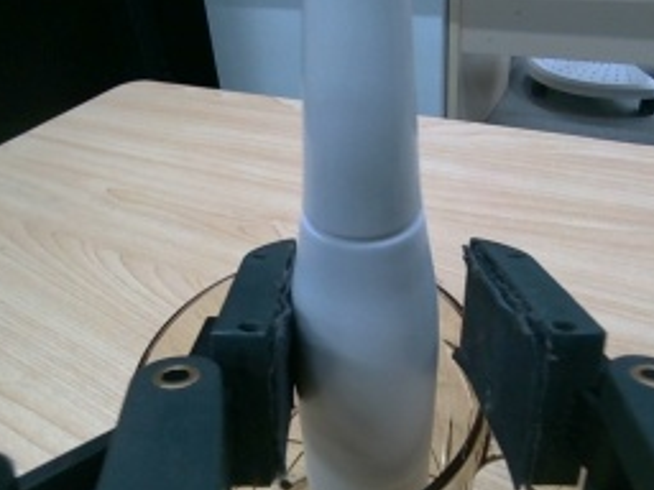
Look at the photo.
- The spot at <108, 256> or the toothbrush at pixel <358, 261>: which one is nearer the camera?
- the toothbrush at pixel <358, 261>
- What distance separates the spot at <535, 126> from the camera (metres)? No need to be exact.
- 1.58 metres
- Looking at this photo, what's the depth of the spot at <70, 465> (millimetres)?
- 66 millimetres
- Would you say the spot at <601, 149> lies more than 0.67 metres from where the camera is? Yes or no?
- no
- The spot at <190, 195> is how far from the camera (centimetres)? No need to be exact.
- 38 centimetres
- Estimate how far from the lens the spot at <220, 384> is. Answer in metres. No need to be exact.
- 0.07 metres
